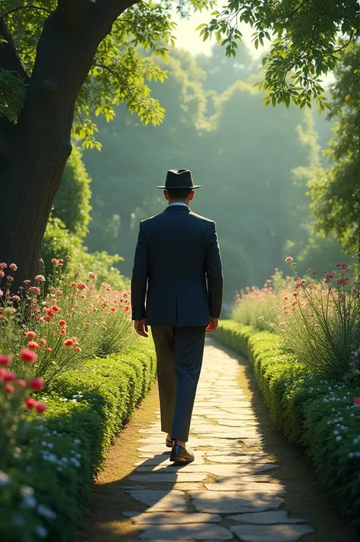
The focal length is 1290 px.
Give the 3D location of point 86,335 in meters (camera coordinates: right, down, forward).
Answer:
(-1.02, 0.71, 14.01)

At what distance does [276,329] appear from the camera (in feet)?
60.6

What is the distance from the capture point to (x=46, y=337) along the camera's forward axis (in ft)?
37.2

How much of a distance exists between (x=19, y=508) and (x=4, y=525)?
47 cm

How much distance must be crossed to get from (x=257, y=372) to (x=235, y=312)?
80.6ft

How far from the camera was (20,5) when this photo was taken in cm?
1558

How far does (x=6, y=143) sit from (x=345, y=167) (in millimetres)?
19787

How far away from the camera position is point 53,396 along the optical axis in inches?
379

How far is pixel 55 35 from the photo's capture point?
1359cm

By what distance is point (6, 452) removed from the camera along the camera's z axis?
16.1ft

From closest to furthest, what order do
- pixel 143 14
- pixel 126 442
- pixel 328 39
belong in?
pixel 126 442
pixel 328 39
pixel 143 14

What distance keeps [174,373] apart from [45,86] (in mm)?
4267

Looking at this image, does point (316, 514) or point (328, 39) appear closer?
point (316, 514)

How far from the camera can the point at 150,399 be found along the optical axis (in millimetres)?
16609

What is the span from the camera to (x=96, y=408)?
9.29 m

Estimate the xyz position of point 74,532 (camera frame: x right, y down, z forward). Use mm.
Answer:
(-477, 1179, 5809)

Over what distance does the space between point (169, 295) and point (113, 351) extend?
6.76m

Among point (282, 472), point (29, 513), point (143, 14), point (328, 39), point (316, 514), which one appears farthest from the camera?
point (143, 14)

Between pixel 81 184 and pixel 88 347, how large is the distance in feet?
61.8

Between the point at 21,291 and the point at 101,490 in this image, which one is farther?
the point at 21,291

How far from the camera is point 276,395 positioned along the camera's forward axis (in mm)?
12305

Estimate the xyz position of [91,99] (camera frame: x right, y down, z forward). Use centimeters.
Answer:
(-134, -261, 1953)

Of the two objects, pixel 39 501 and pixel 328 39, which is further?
pixel 328 39
